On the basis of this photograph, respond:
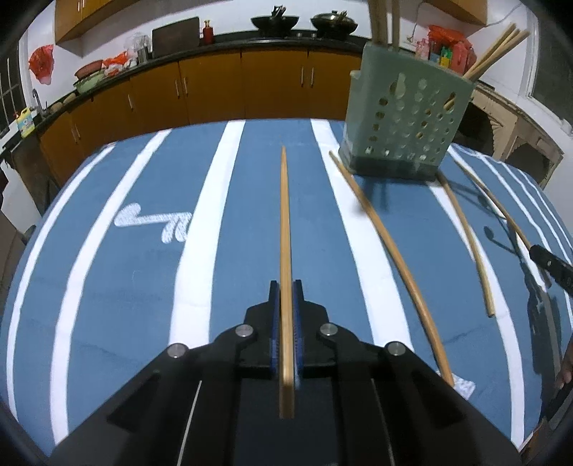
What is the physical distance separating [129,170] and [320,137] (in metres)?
0.27

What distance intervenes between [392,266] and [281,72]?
129.0 centimetres

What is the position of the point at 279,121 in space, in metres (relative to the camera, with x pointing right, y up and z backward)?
(-0.010, 0.177, -0.314)

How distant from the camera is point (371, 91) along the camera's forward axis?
154 millimetres

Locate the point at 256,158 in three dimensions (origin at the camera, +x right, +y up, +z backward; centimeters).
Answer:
(-3.5, 8.8, -24.4)

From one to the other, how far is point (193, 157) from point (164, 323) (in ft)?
0.67

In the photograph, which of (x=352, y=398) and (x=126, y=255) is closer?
(x=352, y=398)

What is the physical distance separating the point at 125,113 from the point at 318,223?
1655 mm

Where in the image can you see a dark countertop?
(229, 37)

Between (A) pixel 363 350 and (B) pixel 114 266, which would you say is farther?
(B) pixel 114 266

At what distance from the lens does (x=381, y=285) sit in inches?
5.69

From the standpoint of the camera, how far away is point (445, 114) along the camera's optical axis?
160mm

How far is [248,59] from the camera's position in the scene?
3.077ft

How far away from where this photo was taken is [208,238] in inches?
6.64

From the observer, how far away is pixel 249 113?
4.018ft

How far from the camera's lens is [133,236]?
168 mm

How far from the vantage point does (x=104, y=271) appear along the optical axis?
142mm

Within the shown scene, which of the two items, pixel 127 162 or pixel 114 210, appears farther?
pixel 127 162
